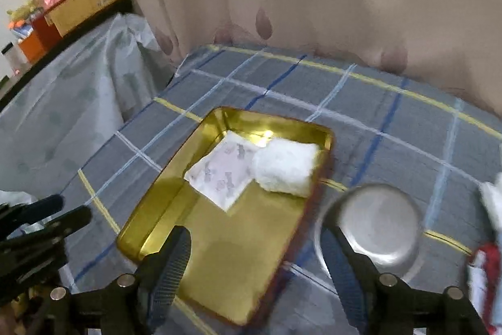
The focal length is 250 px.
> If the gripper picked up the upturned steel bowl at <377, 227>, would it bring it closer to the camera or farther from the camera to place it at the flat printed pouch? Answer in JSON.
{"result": "farther"}
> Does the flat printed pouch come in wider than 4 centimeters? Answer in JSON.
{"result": true}
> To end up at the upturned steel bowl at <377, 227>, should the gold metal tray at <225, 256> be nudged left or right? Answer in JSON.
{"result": "right"}
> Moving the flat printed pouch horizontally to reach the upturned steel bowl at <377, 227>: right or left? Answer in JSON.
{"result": "right"}
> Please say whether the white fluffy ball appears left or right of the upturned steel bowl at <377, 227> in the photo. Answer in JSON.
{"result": "left"}
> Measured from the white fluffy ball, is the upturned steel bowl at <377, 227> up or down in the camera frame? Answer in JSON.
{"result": "down"}
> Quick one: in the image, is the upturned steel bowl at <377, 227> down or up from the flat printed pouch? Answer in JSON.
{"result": "down"}
